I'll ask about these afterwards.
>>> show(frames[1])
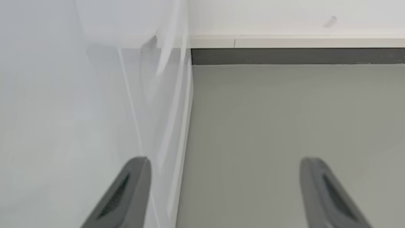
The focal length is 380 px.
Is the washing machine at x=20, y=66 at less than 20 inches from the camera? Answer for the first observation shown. yes
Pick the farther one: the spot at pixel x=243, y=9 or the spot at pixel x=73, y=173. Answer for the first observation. the spot at pixel x=243, y=9
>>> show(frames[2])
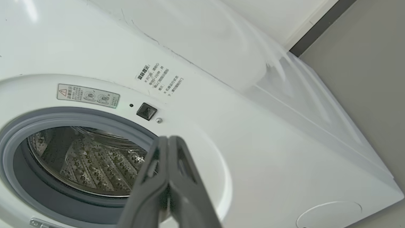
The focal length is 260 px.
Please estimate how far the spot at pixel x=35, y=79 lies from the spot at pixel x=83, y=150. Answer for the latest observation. around 21.4 inches
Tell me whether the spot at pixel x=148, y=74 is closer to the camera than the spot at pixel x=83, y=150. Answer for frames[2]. yes
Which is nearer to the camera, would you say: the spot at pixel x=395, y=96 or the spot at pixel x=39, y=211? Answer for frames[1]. the spot at pixel x=39, y=211
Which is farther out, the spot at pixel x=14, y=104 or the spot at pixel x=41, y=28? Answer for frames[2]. the spot at pixel x=14, y=104
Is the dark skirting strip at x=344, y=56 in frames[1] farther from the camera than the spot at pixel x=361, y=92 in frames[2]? yes
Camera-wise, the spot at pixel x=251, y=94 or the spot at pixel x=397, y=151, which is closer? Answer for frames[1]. the spot at pixel x=397, y=151
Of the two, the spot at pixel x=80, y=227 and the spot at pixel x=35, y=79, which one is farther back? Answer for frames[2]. the spot at pixel x=80, y=227
